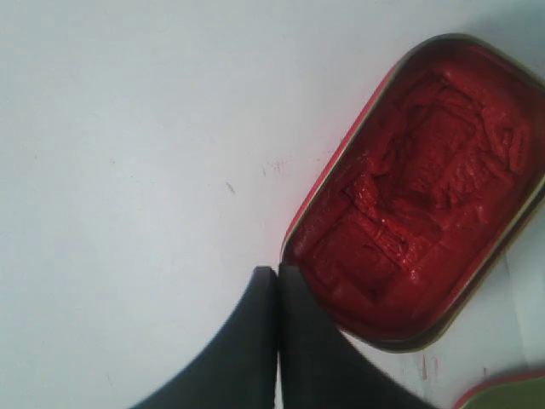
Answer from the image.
### what is distance of pixel [225, 72] to the camera
A rough figure will do. Write numbers in words.
Twenty centimetres

### Which object has the greater depth, pixel [136, 333] or pixel [402, 154]?
Pixel [136, 333]

### Give me the direct distance from pixel [225, 72] to pixel [480, 20]. A rough figure will do. Write numbers in words.
Eleven centimetres

### I'd like the distance from the camera to pixel [174, 332]. A rough figure will do. Write numbers in words.
Twenty-two centimetres

### Work out how far pixel [470, 215] is from the camera's viewpoint. A rough figure will do. Write numbers in words.
Nineteen centimetres

